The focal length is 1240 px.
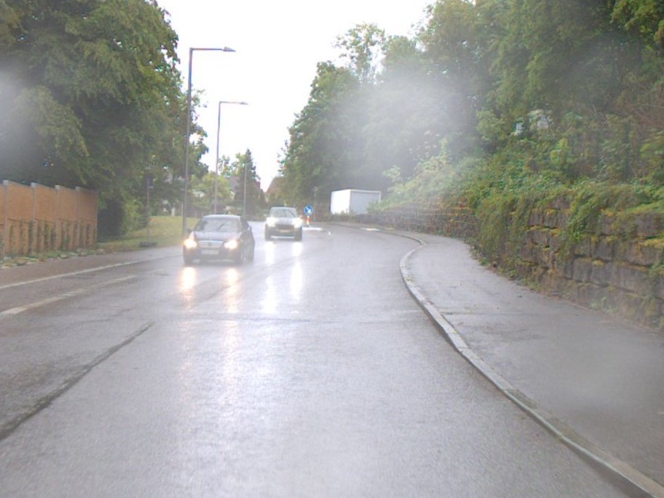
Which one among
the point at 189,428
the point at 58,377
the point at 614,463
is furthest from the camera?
the point at 58,377

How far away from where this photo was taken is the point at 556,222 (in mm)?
24238

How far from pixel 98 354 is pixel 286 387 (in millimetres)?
3378

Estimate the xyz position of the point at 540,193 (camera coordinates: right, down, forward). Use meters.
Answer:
(4.48, -1.14, 26.91)

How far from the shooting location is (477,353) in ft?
44.3

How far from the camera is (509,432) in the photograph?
894 centimetres

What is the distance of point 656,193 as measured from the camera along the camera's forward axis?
61.1 ft

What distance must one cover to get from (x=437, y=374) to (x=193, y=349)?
3.20 m

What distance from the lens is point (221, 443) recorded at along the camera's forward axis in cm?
825

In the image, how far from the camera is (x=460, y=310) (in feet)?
60.6

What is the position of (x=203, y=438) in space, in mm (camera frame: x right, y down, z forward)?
(-873, 1216, 8383)

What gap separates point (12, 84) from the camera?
38892 millimetres

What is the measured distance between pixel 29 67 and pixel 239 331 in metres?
24.3

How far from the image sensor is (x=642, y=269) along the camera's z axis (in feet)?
55.3

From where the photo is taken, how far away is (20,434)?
8.40m

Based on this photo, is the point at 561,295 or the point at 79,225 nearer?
the point at 561,295

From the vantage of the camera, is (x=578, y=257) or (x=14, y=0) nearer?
(x=578, y=257)

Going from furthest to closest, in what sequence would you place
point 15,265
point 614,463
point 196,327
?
point 15,265 → point 196,327 → point 614,463

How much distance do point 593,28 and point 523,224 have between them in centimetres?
3009

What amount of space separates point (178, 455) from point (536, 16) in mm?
46299

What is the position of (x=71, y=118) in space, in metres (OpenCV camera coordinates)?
(-7.68, -3.66, 36.23)

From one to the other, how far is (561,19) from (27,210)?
25.9m

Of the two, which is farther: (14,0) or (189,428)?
(14,0)
